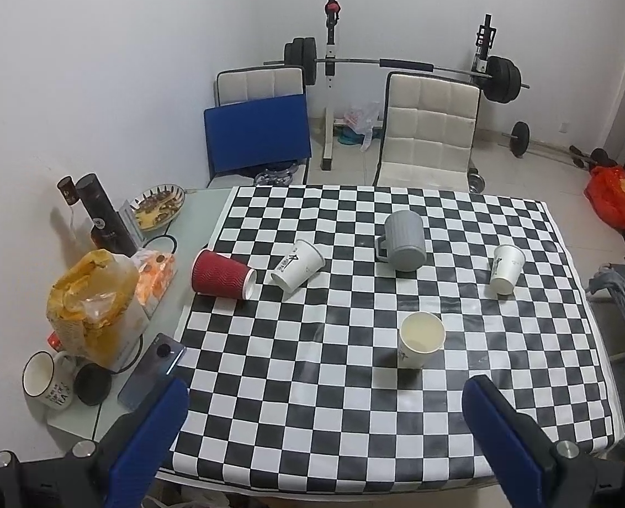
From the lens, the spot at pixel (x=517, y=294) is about 0.634 m away.
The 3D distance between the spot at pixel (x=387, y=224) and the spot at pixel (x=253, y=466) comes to 0.531 m.
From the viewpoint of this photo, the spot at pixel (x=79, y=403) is 0.507 m away.
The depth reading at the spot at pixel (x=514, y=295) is 0.632 m.
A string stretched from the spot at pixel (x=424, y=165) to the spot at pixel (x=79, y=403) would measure 1.517 m.
